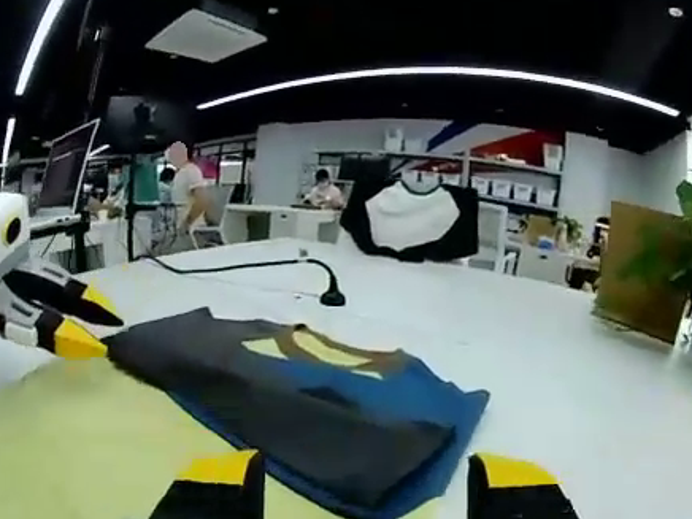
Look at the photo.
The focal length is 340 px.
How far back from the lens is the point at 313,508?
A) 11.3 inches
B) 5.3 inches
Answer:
B
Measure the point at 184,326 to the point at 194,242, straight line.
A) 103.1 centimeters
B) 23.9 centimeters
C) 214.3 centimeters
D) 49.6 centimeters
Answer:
C
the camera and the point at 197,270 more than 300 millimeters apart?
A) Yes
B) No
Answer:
A
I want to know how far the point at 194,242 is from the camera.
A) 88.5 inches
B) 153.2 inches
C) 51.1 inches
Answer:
A
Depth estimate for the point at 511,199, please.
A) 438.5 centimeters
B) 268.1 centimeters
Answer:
A
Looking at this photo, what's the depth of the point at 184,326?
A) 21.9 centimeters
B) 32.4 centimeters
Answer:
B
